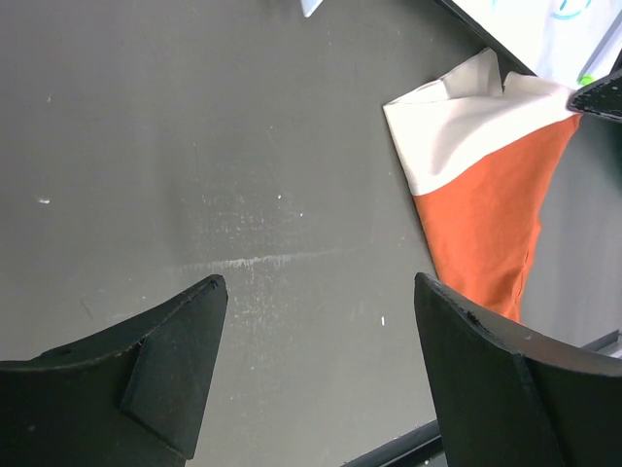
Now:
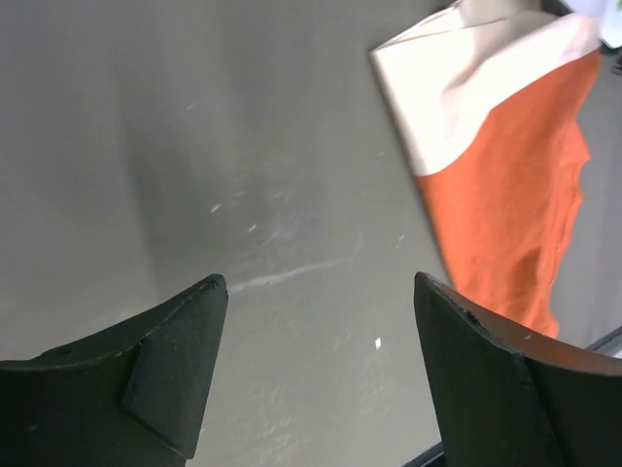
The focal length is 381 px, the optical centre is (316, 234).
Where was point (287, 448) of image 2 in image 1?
[310, 404]
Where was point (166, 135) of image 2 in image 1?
[250, 150]
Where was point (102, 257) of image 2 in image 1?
[202, 227]
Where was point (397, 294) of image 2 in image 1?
[398, 287]
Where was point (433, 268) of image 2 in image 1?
[428, 269]
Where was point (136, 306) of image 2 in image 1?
[218, 266]
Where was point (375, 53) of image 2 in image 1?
[384, 107]
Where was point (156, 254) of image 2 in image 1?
[236, 230]
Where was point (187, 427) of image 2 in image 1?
on the gripper
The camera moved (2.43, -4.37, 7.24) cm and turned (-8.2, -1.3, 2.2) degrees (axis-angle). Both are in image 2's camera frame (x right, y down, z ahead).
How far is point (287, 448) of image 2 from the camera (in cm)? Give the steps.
Same point in image 1: (310, 404)
Lens distortion: small
With the camera's turn undone = (310, 404) rotated by (8.2, 1.3, -2.2) degrees = (324, 342)
Disparity in y = 342 − 448 = -106 px
Pixels from centre = 342 − 234 = 108 px
Depth = (focal length × move down − pixels from centre × move ahead) ÷ disparity = (381 × (-4.37) − 108 × 7.24) ÷ (-106) = (-1664.97 − 781.92) ÷ (-106) = -2446.89 ÷ (-106) = 23.1 cm
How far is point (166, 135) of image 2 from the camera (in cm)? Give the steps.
Same point in image 1: (250, 150)
Lens distortion: small
With the camera's turn undone = (250, 150) rotated by (8.2, 1.3, -2.2) degrees = (252, 94)
Disparity in x = 252 − 166 = 86 px
Pixels from centre = 252 − 316 = -64 px
Depth = (focal length × move right − pixels from centre × move ahead) ÷ disparity = (381 × 2.43 − (-64) × 7.24) ÷ 86 = (925.83 − (-463.36)) ÷ 86 = 1389.19 ÷ 86 = 16.2 cm
